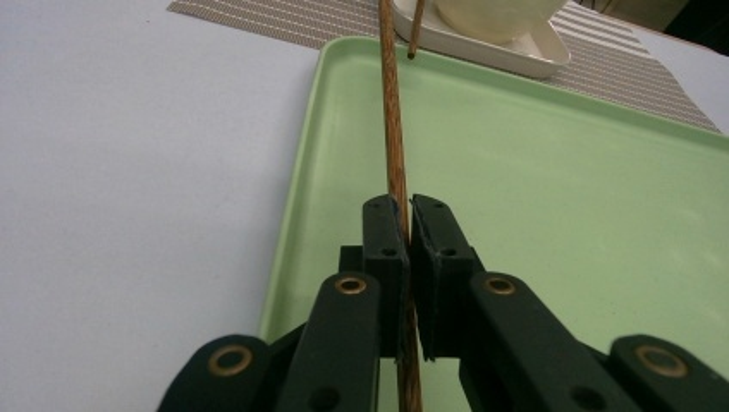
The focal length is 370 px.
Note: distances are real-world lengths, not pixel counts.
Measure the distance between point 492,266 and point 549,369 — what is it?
0.11 meters

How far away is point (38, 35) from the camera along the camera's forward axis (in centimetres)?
17.6

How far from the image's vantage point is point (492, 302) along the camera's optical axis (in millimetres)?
65

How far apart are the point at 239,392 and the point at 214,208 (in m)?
0.10

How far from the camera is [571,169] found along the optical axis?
0.22 metres

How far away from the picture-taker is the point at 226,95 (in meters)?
0.18

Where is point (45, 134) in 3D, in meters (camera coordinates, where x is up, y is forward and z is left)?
(0.027, 0.143, 0.124)

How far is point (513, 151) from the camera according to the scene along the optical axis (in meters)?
0.21

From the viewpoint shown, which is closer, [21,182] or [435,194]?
[21,182]

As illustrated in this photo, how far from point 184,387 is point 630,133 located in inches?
12.53

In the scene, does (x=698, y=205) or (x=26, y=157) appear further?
(x=698, y=205)

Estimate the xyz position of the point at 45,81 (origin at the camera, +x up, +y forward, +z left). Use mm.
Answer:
(54, 160, 138)

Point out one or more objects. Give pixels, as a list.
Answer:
- brown chopstick (391, 129)

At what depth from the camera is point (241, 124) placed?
175mm

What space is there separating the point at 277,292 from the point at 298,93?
0.12 meters

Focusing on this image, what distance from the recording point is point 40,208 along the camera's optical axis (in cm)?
12.5

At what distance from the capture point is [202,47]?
8.05 inches

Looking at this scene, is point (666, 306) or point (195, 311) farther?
point (666, 306)
